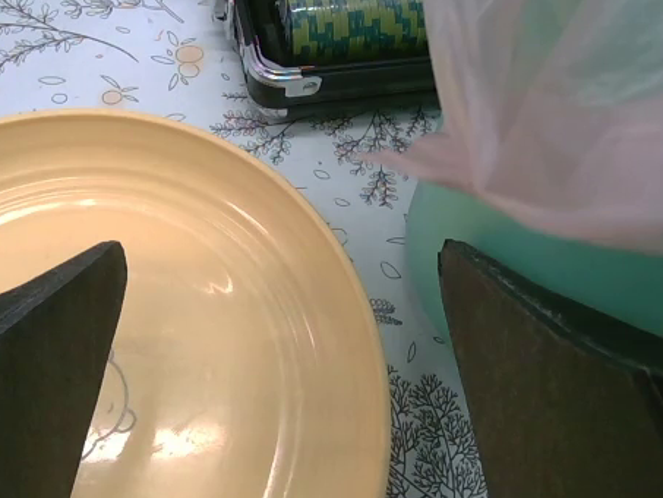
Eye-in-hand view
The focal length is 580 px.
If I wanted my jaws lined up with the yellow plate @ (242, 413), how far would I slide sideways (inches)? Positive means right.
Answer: -0.5
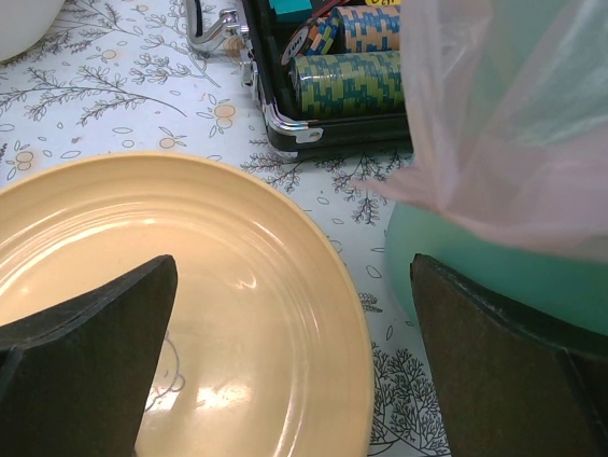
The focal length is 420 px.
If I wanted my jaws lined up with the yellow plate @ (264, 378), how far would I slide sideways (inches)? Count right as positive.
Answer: -0.5
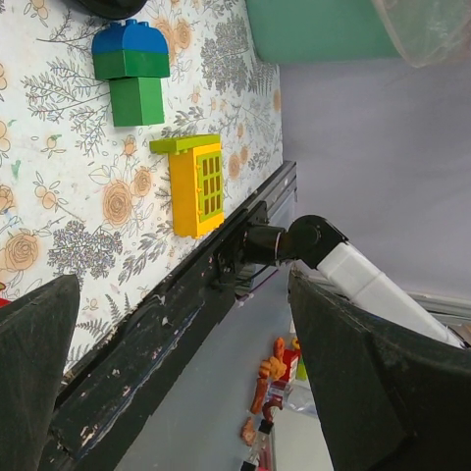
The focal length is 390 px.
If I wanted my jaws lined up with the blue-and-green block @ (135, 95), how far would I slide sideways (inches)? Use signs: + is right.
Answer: -1.7
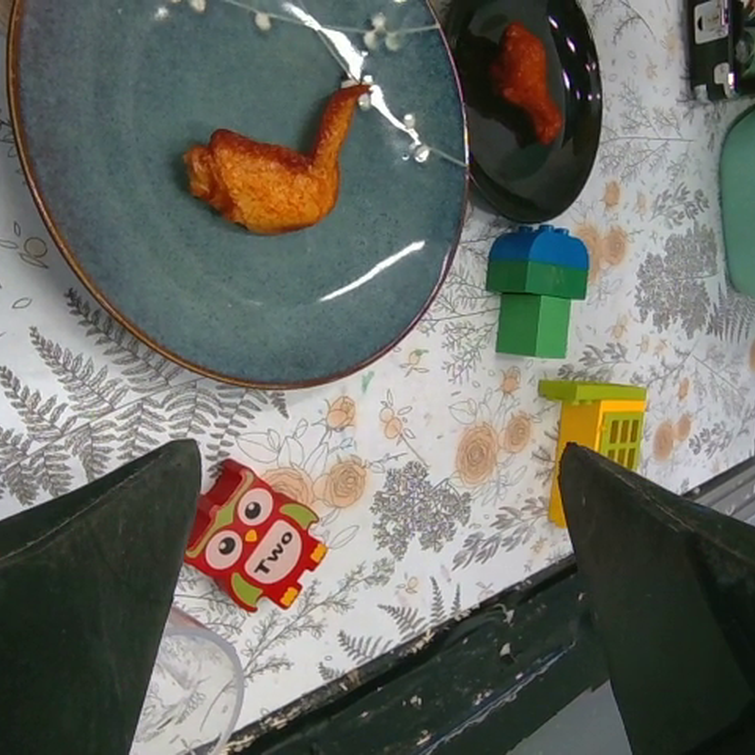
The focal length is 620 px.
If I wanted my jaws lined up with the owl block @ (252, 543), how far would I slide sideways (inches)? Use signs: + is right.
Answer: -2.4
